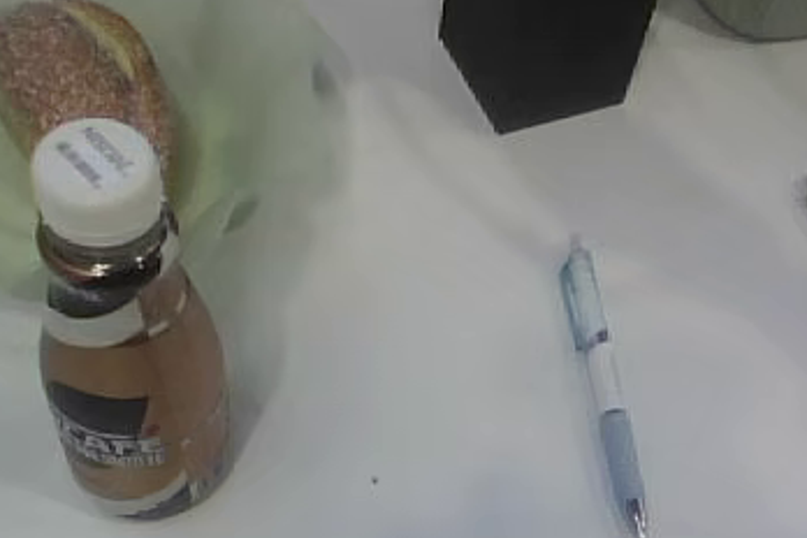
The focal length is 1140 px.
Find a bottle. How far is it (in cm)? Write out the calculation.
Pixel: (128, 342)
Opposite edges: (41, 345), (195, 293)
Apparent span = sqrt((195 - 41)^2 + (345 - 293)^2) = 163 px
True span: about 4.8 cm
Distance from the camera = focal length * true span / apparent span = 1140 * 4.8 / 163 = 33.6 cm
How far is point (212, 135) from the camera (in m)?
0.52
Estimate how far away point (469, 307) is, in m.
0.49
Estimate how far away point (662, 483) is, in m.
0.46
